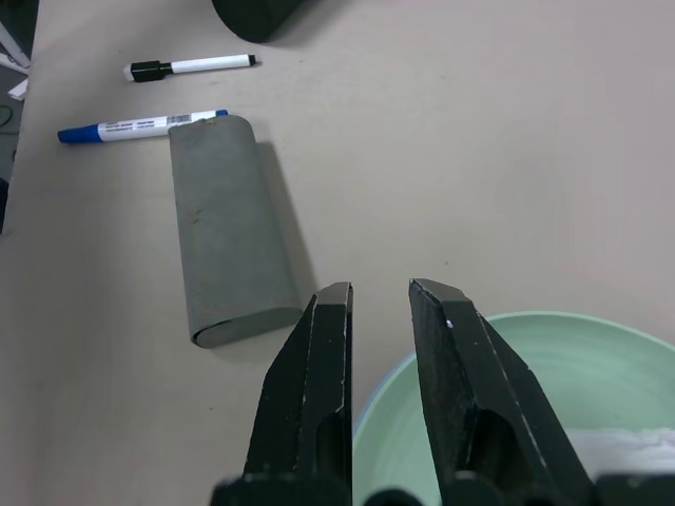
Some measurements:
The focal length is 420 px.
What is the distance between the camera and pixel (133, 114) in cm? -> 26.4 cm.
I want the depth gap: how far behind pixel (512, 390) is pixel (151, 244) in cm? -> 16.0 cm.
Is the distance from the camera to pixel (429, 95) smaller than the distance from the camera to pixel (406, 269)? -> No.
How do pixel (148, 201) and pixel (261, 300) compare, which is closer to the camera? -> Pixel (261, 300).
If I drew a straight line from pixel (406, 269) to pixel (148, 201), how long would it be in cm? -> 14.9 cm.
